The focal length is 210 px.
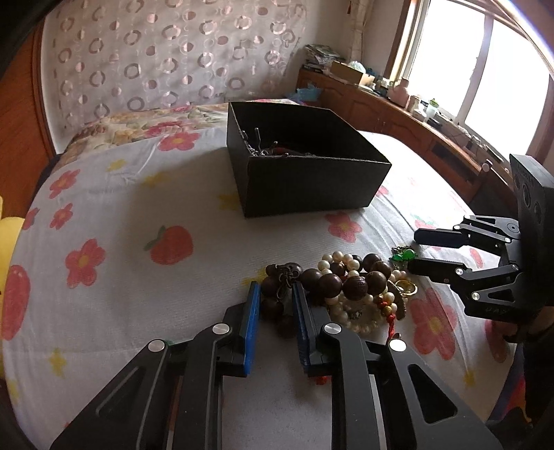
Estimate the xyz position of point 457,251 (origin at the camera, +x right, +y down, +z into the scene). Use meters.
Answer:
(0.226, 0.019, 0.195)

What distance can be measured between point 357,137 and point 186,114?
1.097 meters

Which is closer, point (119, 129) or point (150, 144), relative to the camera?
point (150, 144)

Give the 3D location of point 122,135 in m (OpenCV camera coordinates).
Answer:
(-0.706, -0.456, 0.704)

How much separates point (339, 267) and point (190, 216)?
0.387 feet

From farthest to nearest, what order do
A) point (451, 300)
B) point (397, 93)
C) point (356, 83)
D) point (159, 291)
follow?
point (356, 83), point (397, 93), point (451, 300), point (159, 291)

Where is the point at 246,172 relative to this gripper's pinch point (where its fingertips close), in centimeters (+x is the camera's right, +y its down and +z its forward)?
(-2.1, -7.7, 0.8)

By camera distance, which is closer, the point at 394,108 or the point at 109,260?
the point at 109,260

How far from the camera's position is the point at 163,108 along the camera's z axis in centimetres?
144.7

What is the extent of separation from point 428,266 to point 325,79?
1971 millimetres

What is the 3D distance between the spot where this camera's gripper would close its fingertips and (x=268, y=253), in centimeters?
3.0

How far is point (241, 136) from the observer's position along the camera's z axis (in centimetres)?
14.2

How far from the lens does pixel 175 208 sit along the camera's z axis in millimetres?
162

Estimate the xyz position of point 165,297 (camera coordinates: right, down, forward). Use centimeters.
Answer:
(-6.9, 3.9, 11.6)

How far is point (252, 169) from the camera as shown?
0.130 metres

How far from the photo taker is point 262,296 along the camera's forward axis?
120 mm

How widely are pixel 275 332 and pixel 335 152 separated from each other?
0.676ft

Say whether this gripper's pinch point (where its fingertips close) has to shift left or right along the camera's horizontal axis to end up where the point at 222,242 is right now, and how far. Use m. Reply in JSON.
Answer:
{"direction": "left", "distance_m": 0.038}

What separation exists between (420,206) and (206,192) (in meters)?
0.260

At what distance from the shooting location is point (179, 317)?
0.110 meters

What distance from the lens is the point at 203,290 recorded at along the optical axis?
124 millimetres

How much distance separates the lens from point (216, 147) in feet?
0.758

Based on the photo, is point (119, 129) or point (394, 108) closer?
point (119, 129)

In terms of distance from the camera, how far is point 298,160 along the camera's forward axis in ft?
0.440

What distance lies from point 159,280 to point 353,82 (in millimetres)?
1867

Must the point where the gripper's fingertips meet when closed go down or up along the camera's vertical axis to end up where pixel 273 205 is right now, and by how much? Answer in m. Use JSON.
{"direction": "up", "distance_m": 0.058}

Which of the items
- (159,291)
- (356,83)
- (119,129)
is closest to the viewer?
(159,291)
